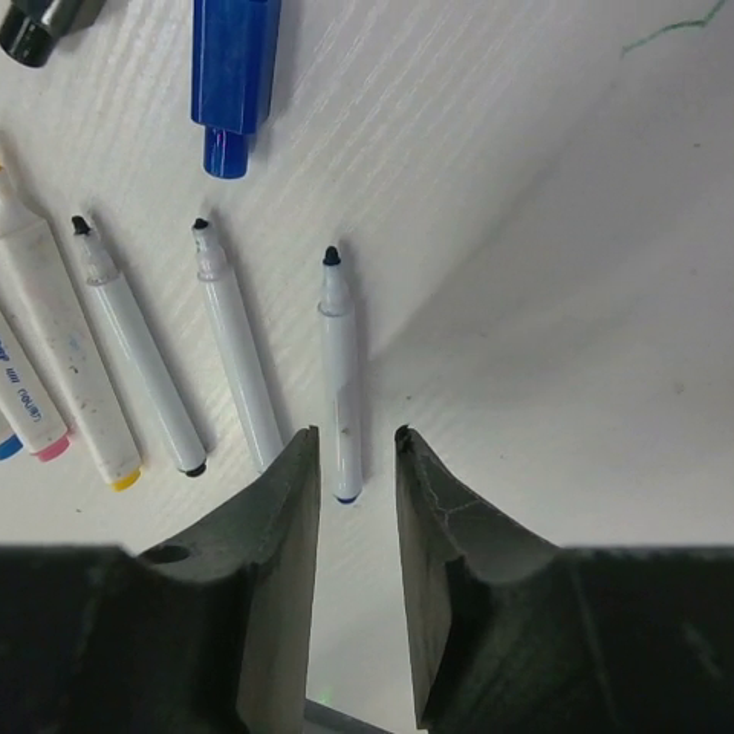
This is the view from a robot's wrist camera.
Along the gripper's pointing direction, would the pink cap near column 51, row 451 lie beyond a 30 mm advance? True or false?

false

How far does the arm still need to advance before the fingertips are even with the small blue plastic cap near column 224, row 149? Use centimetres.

roughly 2.6 cm

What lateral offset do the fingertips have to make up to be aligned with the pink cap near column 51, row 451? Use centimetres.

left: 9.8 cm

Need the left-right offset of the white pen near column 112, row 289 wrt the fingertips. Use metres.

left: 0.060 m

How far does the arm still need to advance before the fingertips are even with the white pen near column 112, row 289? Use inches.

roughly 1.0 in

